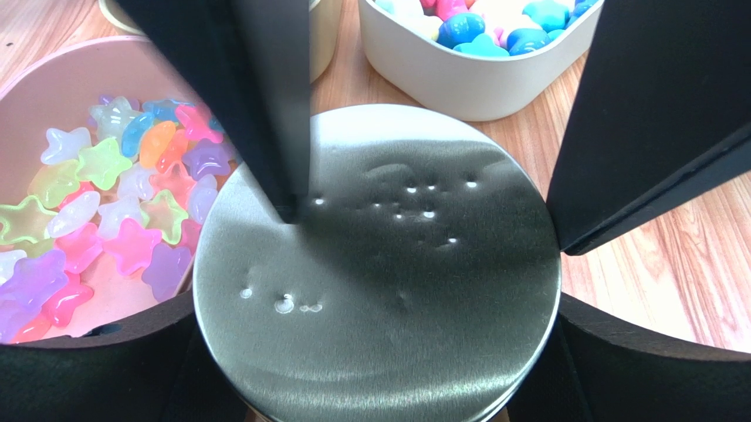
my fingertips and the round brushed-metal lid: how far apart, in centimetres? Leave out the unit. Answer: 7.3
